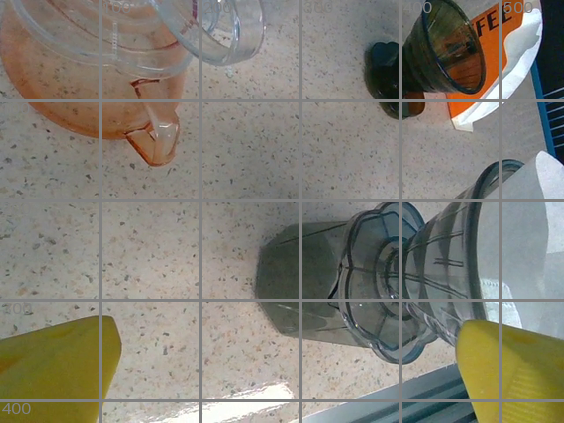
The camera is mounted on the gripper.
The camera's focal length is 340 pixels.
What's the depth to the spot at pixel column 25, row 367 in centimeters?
Close to 6 cm.

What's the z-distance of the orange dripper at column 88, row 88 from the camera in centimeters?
I'd say 23 cm.

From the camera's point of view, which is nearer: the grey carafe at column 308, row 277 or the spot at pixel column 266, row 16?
The grey carafe at column 308, row 277.

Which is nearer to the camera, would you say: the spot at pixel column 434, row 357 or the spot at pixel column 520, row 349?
The spot at pixel column 520, row 349 is nearer the lens.

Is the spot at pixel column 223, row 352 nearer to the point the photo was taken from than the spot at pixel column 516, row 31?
Yes

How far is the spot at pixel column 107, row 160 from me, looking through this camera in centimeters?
Estimated at 22 cm.

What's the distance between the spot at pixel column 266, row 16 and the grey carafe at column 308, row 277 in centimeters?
They're about 25 cm apart.

